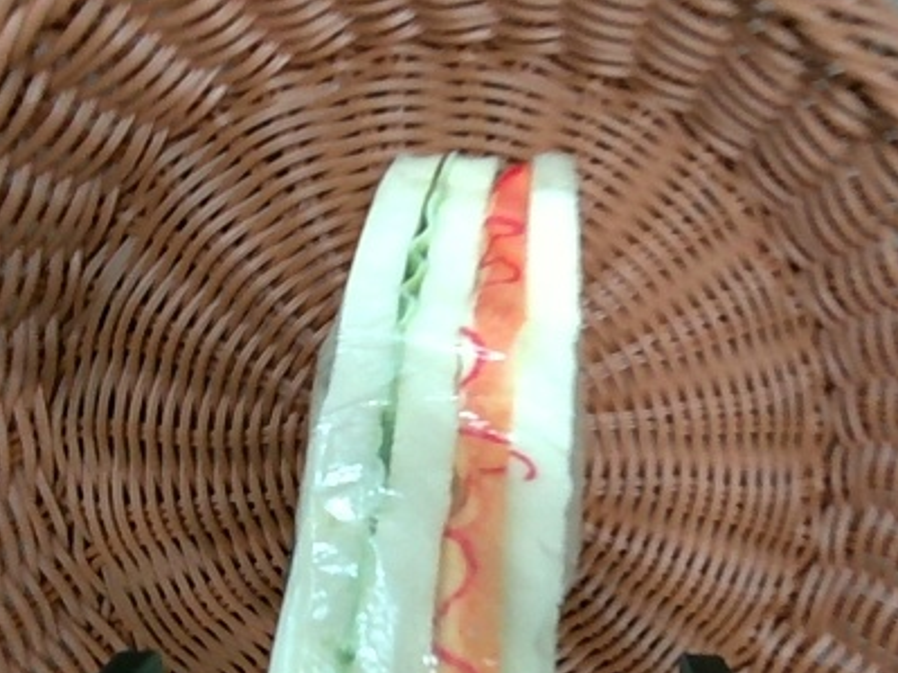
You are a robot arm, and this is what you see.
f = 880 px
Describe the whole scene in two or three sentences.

A sandwich in clear plastic wrapping lies inside a brown woven wicker basket. Its white bread is layered with a green leafy filling on one side and an orange filling with thin red strands on the other. Small dark tips, probably of a gripper, show at the bottom edge of the picture.

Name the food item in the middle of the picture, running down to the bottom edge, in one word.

Sandwich

In the wrist-mounted camera's frame, is an up or a down shift needed to point at the sandwich seen at (444, 491)? Tell me briefly.

Up in the wrist-cam view.

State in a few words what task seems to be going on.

Picking up or placing a wrapped sandwich in a basket

